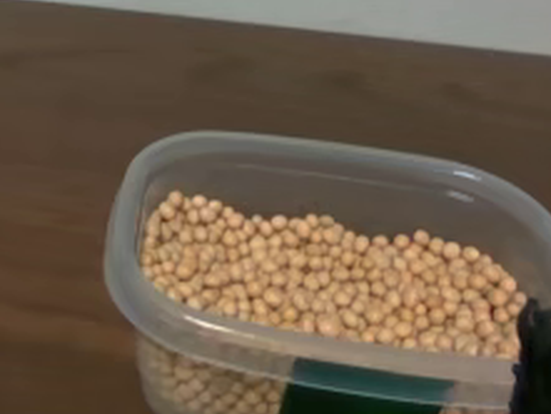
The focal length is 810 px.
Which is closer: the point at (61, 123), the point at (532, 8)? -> point at (61, 123)
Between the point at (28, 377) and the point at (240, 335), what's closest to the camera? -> point at (240, 335)
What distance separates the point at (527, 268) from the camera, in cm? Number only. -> 32.3
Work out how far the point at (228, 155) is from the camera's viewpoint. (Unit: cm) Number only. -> 33.1
